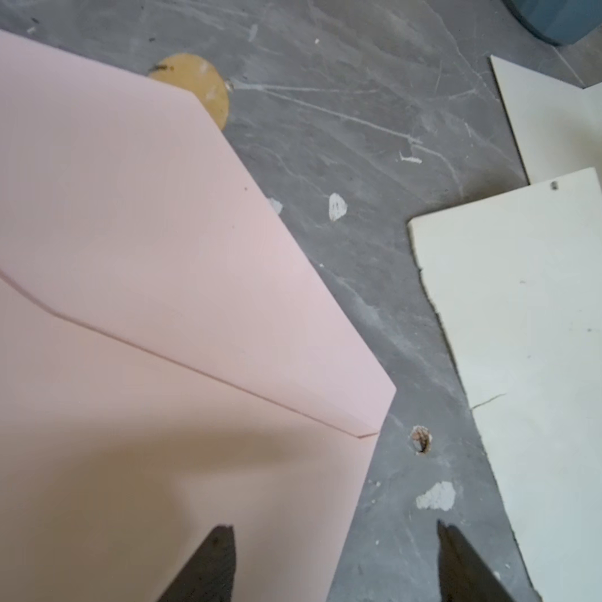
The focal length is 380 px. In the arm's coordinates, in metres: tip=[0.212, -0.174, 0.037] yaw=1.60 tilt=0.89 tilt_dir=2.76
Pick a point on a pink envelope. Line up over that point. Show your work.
Pink envelope: pixel (81, 371)
Where the gripper would land: (286, 529)
Offset right in the image ≈ -0.064 m
Offset up in the image ≈ 0.043 m
Image right, in the arm's axes = (cos(yaw), sin(yaw)) = (cos(1.60), sin(1.60)) = (-0.029, 1.000)
Image up, in the arm's axes = (-sin(yaw), cos(yaw)) = (-1.000, -0.029)
Move = offset right × image right + offset up × image up = -0.064 × (-0.029, 1.000) + 0.043 × (-1.000, -0.029) = (-0.041, -0.065) m
New position = tip + move = (0.212, -0.174) + (-0.041, -0.065) = (0.171, -0.239) m
Distance to move = √((-0.041)² + (-0.065)²) = 0.077 m
Lined up to begin with (within 0.02 m)? 0.077 ≥ 0.02, so no
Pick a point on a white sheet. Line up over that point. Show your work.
White sheet: pixel (517, 254)
Where the gripper would land: (286, 529)
Offset right in the image ≈ 0.107 m
Offset up in the image ≈ 0.109 m
Image right, in the arm's axes = (cos(yaw), sin(yaw)) = (cos(1.60), sin(1.60)) = (-0.029, 1.000)
Image up, in the arm's axes = (-sin(yaw), cos(yaw)) = (-1.000, -0.029)
Move = offset right × image right + offset up × image up = 0.107 × (-0.029, 1.000) + 0.109 × (-1.000, -0.029) = (-0.112, 0.104) m
New position = tip + move = (0.212, -0.174) + (-0.112, 0.104) = (0.100, -0.070) m
Distance to move = √((-0.112)² + 0.104²) = 0.153 m
Lined up to begin with (within 0.02 m)? 0.153 ≥ 0.02, so no
